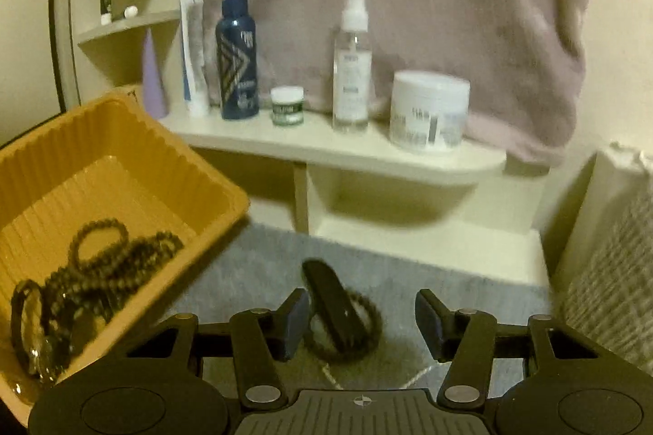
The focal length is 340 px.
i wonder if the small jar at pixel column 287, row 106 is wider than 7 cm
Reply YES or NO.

NO

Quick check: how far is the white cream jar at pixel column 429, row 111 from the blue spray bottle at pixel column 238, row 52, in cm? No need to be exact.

20

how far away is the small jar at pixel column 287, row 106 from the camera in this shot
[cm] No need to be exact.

30

